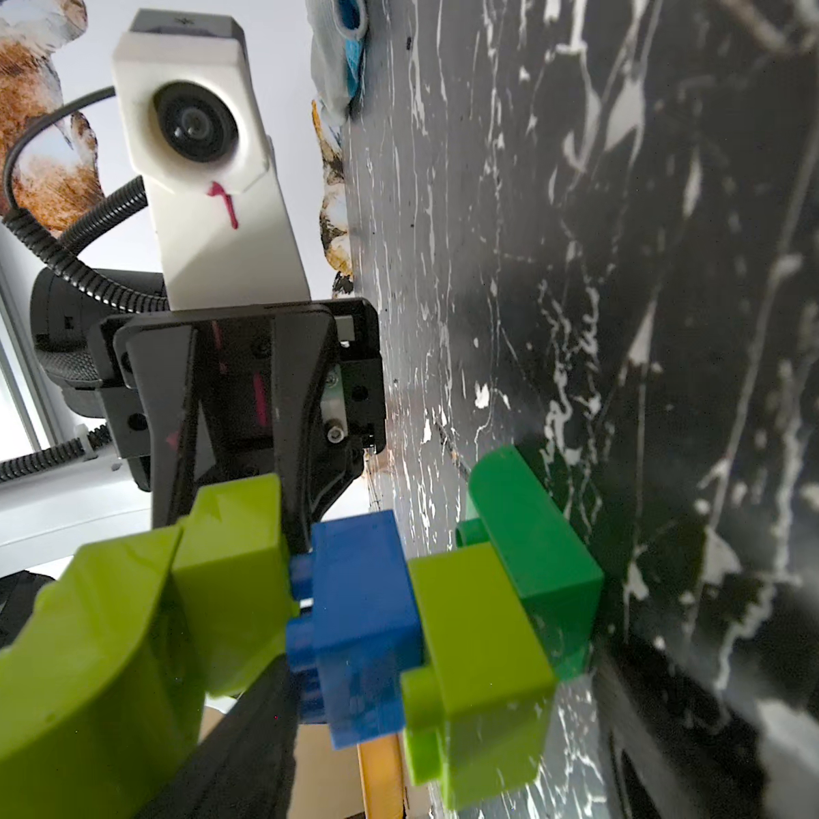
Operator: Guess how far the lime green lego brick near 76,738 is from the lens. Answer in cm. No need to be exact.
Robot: ~6 cm
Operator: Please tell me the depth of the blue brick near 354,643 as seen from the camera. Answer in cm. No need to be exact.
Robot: ~8 cm
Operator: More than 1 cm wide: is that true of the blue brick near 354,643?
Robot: yes
